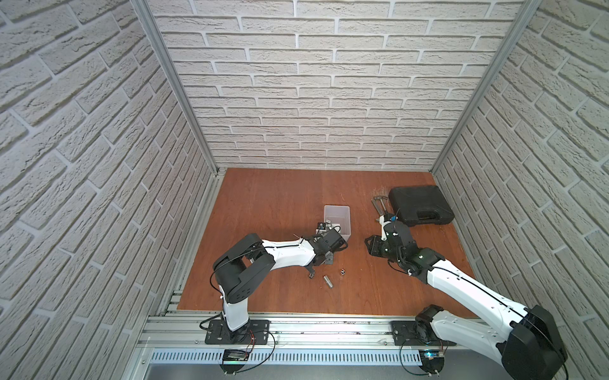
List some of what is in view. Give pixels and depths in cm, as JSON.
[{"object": "long silver socket", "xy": [326, 279], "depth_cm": 86.0}, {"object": "aluminium base rail", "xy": [341, 341], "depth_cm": 74.8}, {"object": "black plastic tool case", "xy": [410, 205], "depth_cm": 101.4}, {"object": "aluminium frame rail", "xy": [132, 363], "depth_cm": 70.8}]
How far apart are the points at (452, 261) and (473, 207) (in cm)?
24.4
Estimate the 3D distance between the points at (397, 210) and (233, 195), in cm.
77.4
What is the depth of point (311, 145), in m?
1.152
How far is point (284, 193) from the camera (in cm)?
112.9
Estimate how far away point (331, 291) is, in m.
0.842
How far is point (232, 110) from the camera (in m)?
0.997
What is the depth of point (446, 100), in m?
0.967
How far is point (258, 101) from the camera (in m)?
0.967
